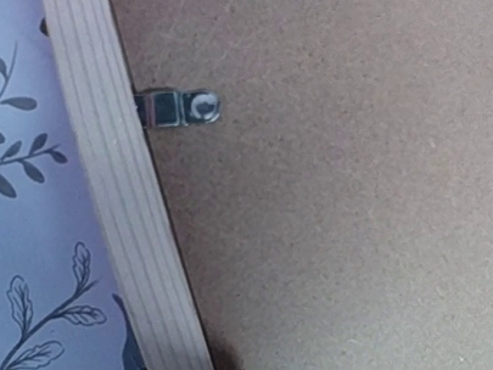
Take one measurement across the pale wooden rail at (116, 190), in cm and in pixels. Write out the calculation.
True size ≈ 1.4 cm
Edge pixels: (93, 197), (157, 179)
Size in the image = √((157 - 93)² + (197 - 179)²) = 66 px
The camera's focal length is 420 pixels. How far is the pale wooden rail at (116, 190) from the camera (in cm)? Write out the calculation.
Distance = focal length · true size / size in the image = 420 · 1.4 / 66 = 8.9 cm
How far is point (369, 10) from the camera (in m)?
0.10
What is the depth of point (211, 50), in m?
0.10
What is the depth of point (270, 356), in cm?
10.0
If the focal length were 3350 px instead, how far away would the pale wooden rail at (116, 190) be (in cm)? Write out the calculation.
Distance = focal length · true size / size in the image = 3350 · 1.4 / 66 = 71.1 cm
